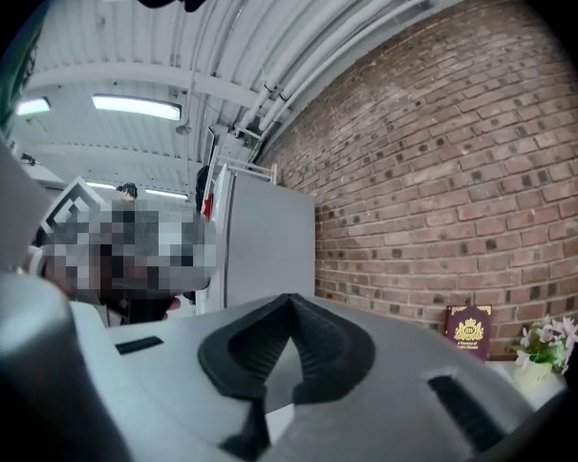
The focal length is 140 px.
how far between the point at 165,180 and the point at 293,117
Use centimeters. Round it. 352
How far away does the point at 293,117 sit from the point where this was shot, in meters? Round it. 1.32
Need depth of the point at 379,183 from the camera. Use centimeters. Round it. 59
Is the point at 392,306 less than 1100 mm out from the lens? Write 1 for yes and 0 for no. 1
